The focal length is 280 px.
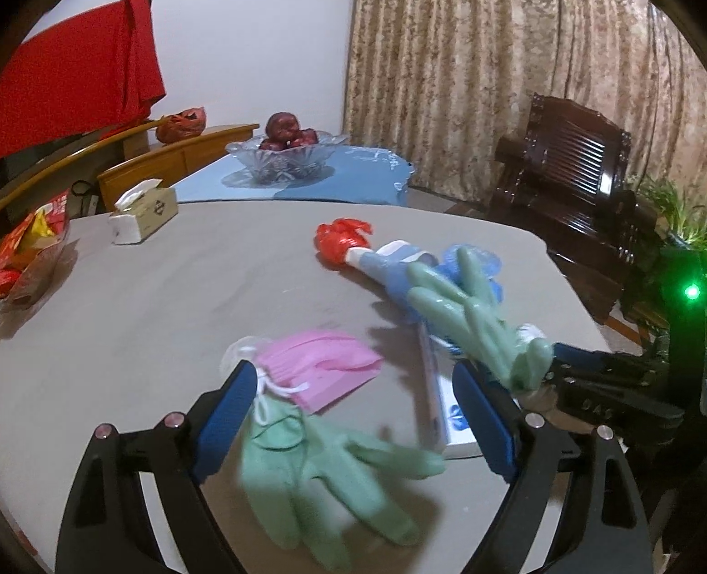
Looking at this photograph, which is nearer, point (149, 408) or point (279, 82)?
point (149, 408)

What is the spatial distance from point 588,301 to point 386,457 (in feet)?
4.442

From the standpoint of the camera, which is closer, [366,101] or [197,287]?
[197,287]

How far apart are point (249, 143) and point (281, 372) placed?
59.4cm

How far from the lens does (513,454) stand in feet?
0.193

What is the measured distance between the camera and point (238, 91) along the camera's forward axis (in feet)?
4.304

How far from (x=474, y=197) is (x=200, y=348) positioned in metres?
2.161

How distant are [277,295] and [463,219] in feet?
1.101

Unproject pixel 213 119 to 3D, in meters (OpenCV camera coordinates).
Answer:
(-0.825, -0.989, 1.279)

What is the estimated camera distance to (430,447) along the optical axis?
156mm

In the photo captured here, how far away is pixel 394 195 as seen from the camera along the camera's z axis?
0.516 m

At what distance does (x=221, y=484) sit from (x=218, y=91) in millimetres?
1809

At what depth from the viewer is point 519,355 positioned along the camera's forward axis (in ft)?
0.494

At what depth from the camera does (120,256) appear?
0.328 m

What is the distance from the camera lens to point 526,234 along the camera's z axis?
0.427 meters

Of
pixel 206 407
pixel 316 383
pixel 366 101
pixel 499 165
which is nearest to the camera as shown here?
pixel 206 407

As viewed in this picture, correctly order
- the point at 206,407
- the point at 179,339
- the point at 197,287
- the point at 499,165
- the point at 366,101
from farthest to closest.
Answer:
the point at 366,101 → the point at 499,165 → the point at 197,287 → the point at 179,339 → the point at 206,407

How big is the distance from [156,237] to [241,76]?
5.120 ft

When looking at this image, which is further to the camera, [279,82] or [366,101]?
[366,101]

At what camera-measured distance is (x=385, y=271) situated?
0.250 metres

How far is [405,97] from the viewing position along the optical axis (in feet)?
5.919

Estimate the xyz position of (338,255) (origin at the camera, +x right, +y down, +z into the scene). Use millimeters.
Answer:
(-16, -34, 297)

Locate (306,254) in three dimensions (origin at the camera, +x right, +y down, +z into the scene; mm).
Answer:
(-57, -40, 333)
